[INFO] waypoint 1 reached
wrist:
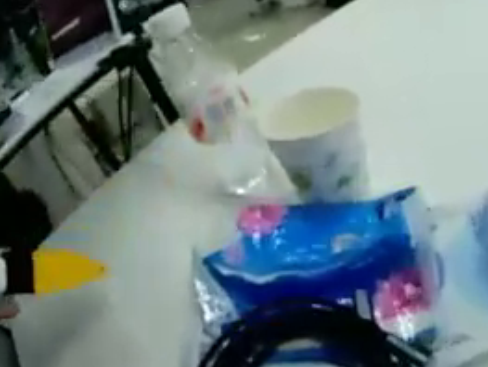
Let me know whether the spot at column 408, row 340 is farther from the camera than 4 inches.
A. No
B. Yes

B. Yes

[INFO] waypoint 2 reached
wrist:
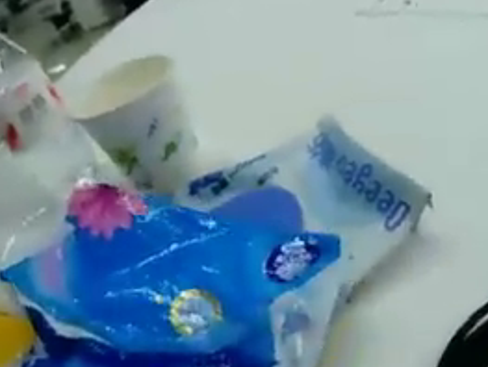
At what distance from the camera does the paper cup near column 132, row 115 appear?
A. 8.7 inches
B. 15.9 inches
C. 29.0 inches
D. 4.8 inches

A. 8.7 inches

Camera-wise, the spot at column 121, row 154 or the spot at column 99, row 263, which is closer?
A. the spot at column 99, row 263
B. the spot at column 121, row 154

A. the spot at column 99, row 263

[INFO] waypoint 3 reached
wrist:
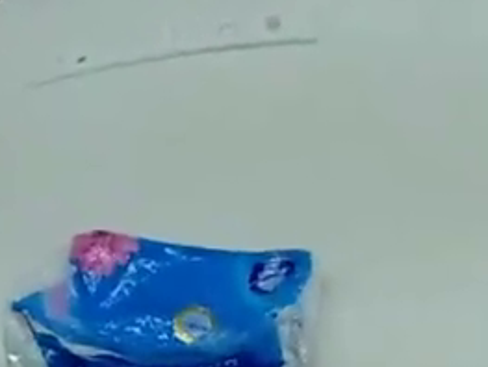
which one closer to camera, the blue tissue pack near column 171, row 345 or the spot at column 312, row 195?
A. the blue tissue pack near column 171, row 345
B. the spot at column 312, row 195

A. the blue tissue pack near column 171, row 345

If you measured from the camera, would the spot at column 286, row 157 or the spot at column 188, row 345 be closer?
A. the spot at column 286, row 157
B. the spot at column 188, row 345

B. the spot at column 188, row 345

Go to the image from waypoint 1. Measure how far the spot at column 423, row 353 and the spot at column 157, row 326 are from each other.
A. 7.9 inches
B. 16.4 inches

A. 7.9 inches

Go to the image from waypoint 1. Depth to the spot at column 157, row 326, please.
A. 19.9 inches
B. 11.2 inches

B. 11.2 inches

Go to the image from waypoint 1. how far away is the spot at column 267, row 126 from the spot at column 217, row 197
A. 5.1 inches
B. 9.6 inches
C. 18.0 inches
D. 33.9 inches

A. 5.1 inches

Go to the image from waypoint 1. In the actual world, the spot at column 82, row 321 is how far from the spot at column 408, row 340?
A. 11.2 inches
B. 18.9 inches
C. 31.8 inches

A. 11.2 inches

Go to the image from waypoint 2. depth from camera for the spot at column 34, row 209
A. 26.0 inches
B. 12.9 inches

B. 12.9 inches

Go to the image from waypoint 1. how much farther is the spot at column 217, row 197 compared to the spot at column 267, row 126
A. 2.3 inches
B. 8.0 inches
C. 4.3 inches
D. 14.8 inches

C. 4.3 inches

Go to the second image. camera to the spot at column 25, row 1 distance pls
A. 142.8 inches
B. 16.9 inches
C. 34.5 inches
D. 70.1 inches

A. 142.8 inches

